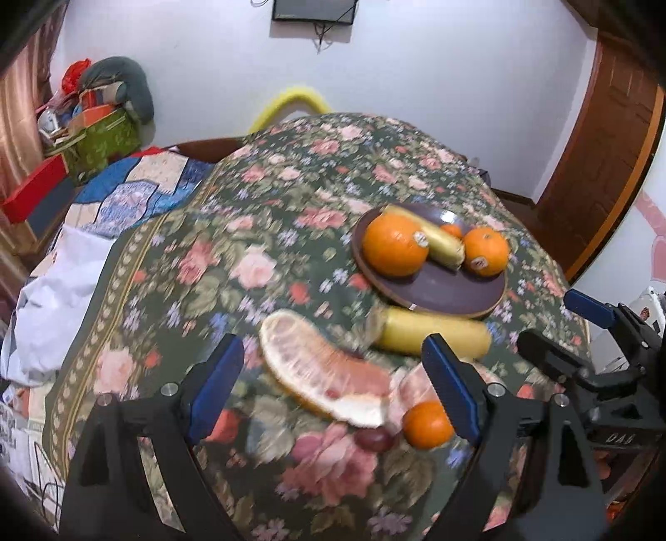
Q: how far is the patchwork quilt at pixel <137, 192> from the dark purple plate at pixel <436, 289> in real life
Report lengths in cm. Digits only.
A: 82.2
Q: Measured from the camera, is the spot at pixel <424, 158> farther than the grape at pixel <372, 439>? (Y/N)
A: Y.
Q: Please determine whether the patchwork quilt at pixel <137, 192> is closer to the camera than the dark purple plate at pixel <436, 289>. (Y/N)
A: N.
